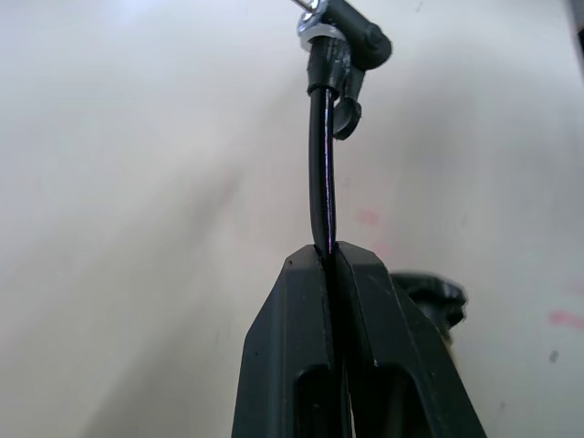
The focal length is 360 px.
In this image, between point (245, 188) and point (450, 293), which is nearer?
point (450, 293)

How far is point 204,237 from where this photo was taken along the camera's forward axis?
0.542 feet

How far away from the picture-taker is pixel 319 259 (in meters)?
0.087

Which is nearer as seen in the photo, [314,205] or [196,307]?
[314,205]

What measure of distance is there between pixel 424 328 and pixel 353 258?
23 millimetres

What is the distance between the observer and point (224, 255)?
15.9 centimetres

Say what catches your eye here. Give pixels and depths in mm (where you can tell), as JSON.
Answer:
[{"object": "thin black hose", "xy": [320, 164], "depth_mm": 99}, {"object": "needle", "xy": [311, 8]}]

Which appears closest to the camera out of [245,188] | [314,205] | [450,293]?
[314,205]

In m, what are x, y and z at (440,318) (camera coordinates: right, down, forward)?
(0.048, 0.033, 0.119)

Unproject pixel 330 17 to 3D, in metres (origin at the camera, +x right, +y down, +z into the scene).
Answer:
(0.010, -0.057, 0.102)

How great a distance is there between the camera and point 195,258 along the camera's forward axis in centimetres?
15.7

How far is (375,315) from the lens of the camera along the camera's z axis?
64 mm

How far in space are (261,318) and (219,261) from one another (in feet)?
0.296

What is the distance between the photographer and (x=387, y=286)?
0.234ft

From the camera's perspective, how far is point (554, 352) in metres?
0.143

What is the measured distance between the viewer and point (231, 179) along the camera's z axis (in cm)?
19.2

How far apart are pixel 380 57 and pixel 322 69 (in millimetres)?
19
